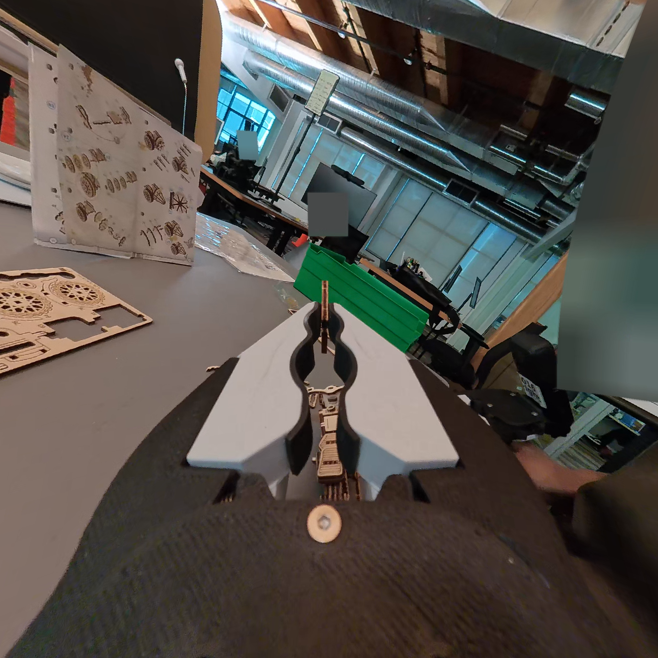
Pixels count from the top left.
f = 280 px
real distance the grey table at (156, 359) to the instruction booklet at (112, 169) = 22.3 cm.
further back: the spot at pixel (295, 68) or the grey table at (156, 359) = The spot at pixel (295, 68).
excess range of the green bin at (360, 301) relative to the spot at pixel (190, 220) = 16.4 cm.
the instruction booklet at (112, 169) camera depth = 29.8 cm.
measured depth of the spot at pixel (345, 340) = 10.4 cm.
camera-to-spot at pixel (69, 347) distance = 18.7 cm.
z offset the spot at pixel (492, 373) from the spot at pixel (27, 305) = 193.7 cm.
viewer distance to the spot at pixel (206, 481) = 6.0 cm.
